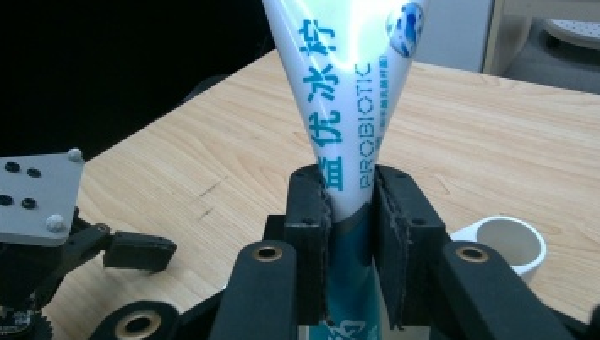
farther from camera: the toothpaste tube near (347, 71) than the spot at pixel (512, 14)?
no
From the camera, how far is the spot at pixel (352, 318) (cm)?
9.3 centimeters
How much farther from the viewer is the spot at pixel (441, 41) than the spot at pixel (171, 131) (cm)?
96.2 centimeters
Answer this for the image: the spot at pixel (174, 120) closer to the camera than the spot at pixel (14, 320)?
no
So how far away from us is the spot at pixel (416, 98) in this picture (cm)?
37.3 centimeters
